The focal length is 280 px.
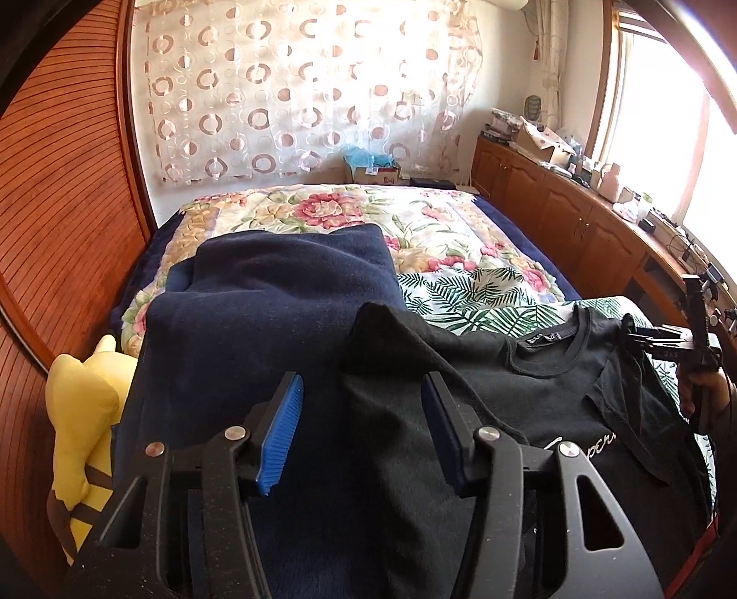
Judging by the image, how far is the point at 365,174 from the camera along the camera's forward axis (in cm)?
156.7

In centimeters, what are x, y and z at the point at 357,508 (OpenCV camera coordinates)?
(-0.2, 8.1, 9.7)

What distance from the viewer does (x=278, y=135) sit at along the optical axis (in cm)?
146.6

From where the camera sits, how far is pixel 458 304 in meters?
0.640

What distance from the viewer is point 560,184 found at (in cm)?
116.5

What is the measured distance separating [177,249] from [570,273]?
5.714 feet

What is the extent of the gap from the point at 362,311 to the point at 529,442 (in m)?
0.180

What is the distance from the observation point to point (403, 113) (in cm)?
151.2

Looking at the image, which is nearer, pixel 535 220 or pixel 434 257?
pixel 434 257

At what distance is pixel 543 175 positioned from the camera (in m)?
1.263

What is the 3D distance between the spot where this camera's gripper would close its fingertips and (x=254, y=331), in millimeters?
58

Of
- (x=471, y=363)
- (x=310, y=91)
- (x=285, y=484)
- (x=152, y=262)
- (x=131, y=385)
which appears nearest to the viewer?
(x=285, y=484)

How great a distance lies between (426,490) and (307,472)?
0.056m

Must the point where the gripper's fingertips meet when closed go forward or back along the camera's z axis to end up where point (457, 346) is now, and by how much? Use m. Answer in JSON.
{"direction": "forward", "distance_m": 0.056}

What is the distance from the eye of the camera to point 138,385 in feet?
0.419

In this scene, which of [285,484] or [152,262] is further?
[152,262]

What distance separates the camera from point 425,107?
58.57 inches

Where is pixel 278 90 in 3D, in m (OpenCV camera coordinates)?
(-0.487, -1.294, 1.256)

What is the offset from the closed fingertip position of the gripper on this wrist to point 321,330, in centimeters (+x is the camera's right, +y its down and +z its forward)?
(-1.9, -2.5, 0.7)

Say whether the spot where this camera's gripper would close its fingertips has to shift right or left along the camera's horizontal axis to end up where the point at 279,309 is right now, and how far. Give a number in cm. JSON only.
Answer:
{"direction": "left", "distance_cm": 4.2}

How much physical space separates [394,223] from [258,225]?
469 millimetres

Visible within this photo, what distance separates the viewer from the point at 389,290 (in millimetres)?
172

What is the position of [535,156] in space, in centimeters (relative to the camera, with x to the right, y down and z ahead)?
(104.3, -92.1, 129.0)

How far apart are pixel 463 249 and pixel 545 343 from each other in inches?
26.48

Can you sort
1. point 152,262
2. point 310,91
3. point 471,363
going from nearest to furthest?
point 471,363 < point 152,262 < point 310,91

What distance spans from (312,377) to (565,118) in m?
2.260

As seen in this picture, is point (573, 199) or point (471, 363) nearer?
point (471, 363)
